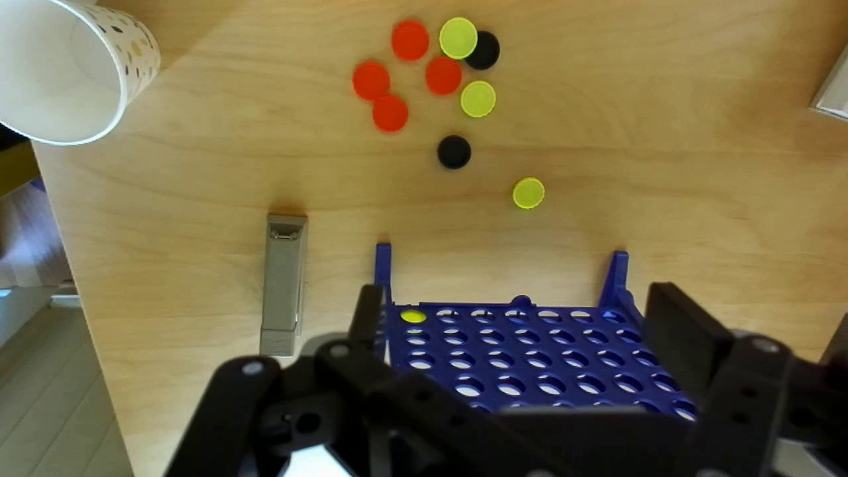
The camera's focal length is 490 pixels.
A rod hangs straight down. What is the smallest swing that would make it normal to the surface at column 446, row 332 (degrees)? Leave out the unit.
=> 89
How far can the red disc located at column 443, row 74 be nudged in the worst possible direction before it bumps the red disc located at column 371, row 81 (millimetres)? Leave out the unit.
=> 33
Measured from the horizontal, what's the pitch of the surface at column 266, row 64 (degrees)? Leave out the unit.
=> 0
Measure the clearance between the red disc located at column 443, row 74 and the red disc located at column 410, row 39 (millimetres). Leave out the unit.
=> 10
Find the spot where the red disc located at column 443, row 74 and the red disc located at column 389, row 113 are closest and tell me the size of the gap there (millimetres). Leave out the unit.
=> 25
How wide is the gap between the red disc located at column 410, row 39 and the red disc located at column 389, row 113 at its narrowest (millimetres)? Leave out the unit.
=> 32
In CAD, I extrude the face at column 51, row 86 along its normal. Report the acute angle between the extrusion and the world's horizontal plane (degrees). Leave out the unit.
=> 2
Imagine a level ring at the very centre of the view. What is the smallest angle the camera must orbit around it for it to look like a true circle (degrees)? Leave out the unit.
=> 29
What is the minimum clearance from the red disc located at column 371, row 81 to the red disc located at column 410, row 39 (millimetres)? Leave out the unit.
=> 16
